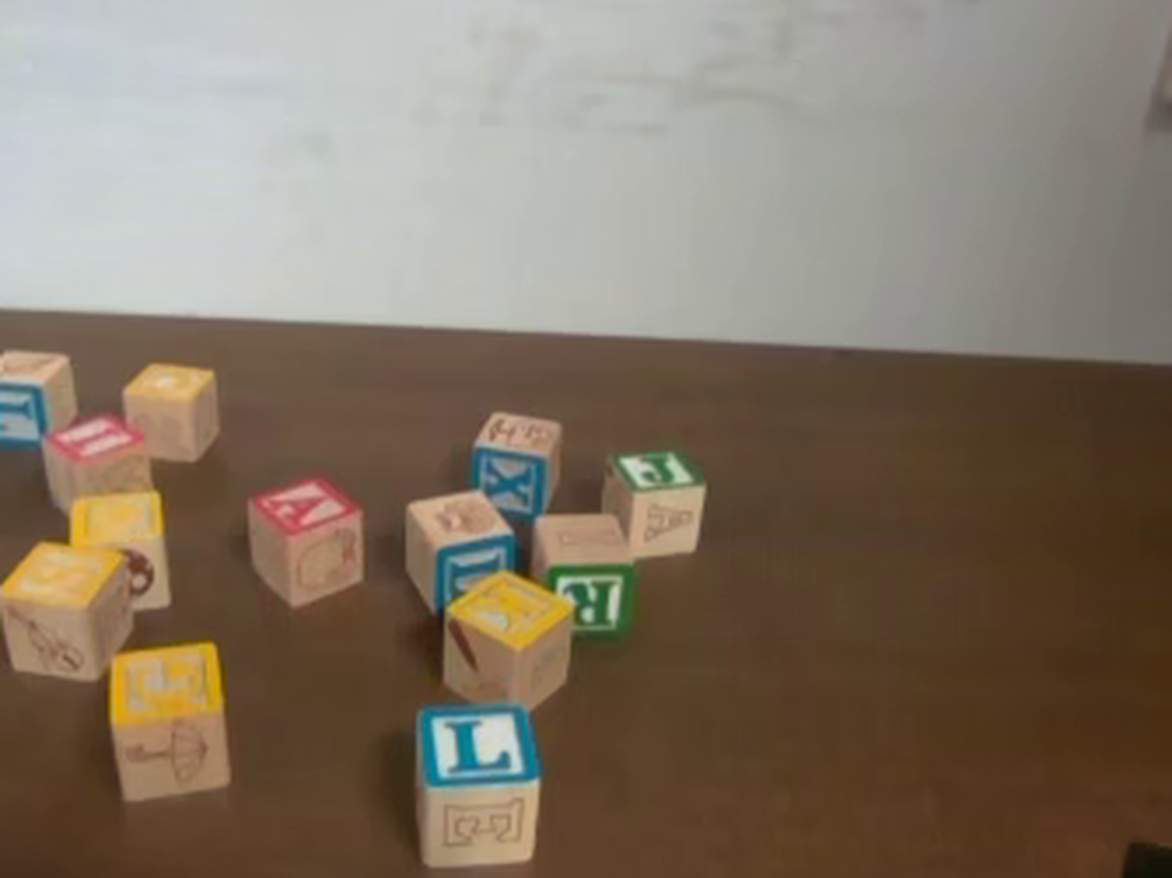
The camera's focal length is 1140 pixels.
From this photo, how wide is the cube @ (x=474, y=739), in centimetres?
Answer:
About 3.2 centimetres
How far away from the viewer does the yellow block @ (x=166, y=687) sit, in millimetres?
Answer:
About 324 millimetres
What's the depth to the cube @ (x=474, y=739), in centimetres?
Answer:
About 31.0 centimetres
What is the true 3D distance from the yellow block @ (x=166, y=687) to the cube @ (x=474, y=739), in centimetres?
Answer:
About 9.0 centimetres
